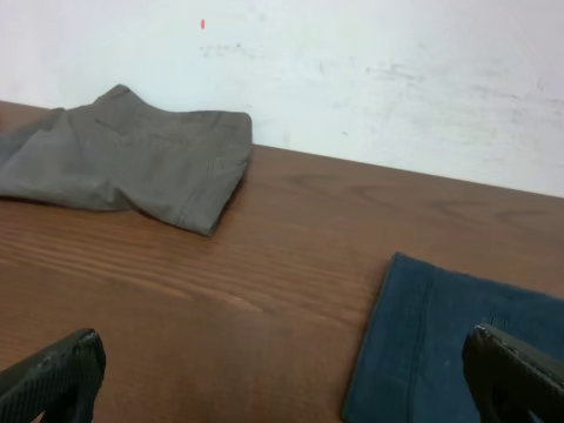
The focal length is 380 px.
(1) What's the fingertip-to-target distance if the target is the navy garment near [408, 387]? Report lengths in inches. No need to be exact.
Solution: 8 in.
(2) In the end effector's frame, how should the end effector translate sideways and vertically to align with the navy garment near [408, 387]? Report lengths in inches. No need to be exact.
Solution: 3 in to the right, 6 in down.
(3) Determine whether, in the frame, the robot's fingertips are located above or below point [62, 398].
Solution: Above.
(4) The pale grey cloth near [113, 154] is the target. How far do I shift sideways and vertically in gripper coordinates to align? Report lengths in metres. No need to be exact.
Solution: 0.21 m to the left, 0.07 m down.
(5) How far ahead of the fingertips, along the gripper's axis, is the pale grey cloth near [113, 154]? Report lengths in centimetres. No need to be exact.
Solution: 38 cm.
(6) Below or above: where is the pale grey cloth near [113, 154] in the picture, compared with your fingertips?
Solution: Above.
